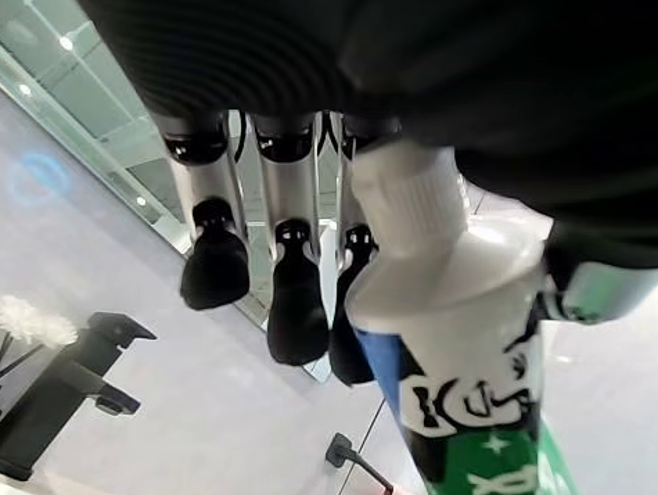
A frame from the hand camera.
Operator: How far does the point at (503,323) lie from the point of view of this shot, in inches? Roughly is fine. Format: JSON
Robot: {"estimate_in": 3}
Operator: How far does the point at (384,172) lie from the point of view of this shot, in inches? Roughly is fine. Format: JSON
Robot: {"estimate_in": 3}
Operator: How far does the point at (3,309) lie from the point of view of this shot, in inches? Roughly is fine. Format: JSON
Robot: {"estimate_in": 18}
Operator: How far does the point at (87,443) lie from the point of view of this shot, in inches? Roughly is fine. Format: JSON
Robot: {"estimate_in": 20}
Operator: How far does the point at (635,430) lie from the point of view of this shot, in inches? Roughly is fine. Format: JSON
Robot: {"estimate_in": 36}
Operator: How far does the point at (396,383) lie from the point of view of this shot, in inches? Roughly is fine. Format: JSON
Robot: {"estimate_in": 4}
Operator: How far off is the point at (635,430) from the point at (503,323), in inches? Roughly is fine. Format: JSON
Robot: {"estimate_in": 44}
